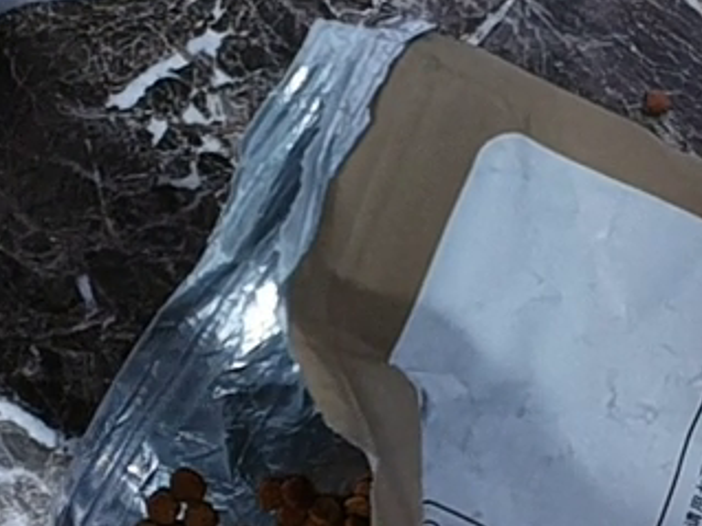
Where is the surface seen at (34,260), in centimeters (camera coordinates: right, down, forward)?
(-8.7, 0.0, 19.5)

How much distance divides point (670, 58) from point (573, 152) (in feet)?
0.400

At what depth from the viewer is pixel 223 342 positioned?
0.555ft

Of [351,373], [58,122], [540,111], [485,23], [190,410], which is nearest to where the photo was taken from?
[351,373]

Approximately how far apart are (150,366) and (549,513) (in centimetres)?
9.6

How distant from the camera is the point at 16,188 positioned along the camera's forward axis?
0.197 m

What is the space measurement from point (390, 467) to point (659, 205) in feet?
0.248

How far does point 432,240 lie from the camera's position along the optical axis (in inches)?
5.39

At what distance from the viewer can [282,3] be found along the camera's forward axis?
0.216 m

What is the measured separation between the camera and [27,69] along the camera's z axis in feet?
0.661

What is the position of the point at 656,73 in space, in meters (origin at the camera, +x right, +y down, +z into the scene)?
(0.102, -0.063, 0.233)

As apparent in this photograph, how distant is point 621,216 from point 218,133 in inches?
4.56

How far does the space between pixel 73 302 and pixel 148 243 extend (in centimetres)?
2.6

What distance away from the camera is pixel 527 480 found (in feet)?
0.422

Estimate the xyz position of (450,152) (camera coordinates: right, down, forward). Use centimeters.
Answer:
(1.8, -2.1, 13.9)

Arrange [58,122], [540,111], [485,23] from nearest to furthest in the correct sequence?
[540,111]
[58,122]
[485,23]

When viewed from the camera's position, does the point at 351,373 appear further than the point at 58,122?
No

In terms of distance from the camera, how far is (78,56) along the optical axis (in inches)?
8.05

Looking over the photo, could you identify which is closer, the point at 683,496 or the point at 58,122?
the point at 683,496

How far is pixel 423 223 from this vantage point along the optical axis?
5.38 inches

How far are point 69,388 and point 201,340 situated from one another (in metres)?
0.051

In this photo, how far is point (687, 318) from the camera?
134 millimetres

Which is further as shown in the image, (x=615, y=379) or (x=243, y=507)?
(x=243, y=507)
